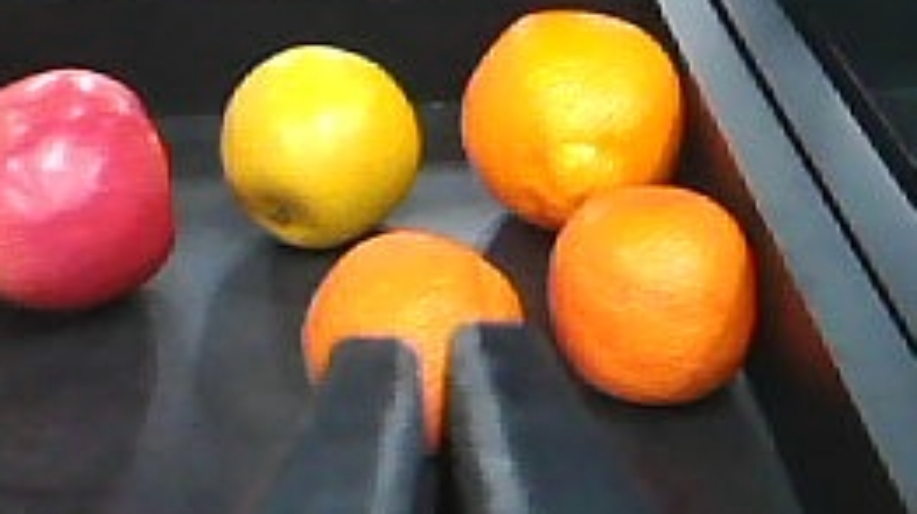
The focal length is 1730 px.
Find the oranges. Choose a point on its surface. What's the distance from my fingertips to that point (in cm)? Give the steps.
Where the fingertips would meet: pixel (433, 445), depth ≈ 12.0 cm
Oranges: pixel (572, 117), depth ≈ 69.2 cm
Ahead = object depth − fingertip depth = 69.2 − 12.0 = 57.2 cm
Right of the fingertips ≈ 5.7 cm
Down from the fingertips ≈ 1.1 cm
Total distance = √(ahead² + right² + down²) = √(57.2² + 5.7² + 1.1²) = 57.5 cm
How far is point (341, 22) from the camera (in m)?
0.851
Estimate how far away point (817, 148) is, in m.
0.651
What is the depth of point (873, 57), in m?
0.856
